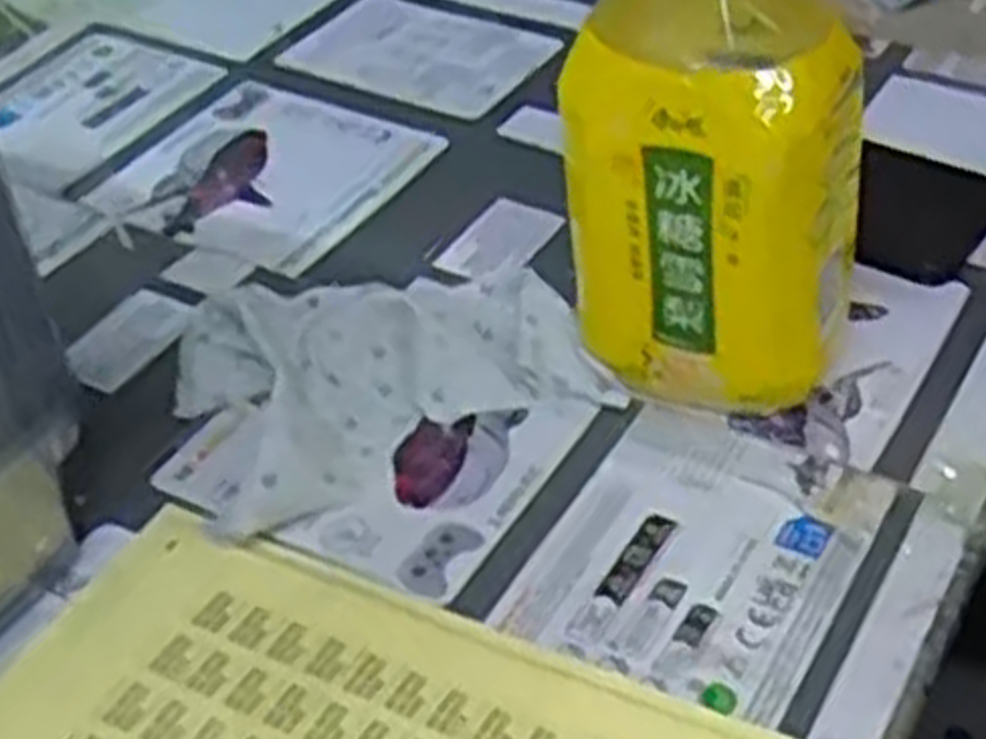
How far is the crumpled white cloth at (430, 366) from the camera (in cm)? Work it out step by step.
Endpoints: (176, 416), (547, 284)
Physical size ~ 14.9 cm
Size in the image = sqrt((547 - 176)**2 + (416 - 284)**2) = 394 px
Focal length ~ 1460 px
Distance from the camera = focal length * physical size / size in the image = 1460 * 14.9 / 394 = 55.2 cm
